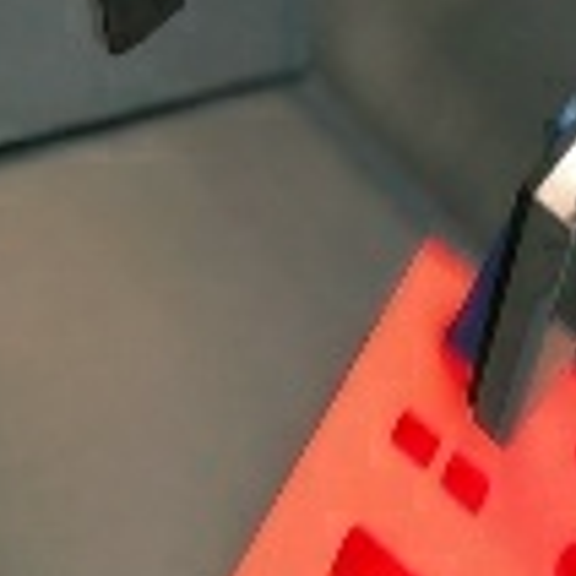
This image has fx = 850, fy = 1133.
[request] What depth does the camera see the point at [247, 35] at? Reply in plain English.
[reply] Its depth is about 580 mm.
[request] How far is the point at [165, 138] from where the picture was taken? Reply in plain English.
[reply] Maybe 507 mm.
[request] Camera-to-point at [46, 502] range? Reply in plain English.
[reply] Around 327 mm.
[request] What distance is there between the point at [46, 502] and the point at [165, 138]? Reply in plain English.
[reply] Around 223 mm, point to point.
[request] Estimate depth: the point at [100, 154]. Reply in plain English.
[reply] The depth is 470 mm.
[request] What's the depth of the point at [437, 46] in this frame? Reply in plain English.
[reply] Around 585 mm.
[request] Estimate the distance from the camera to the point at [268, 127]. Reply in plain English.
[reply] I'd say 563 mm.
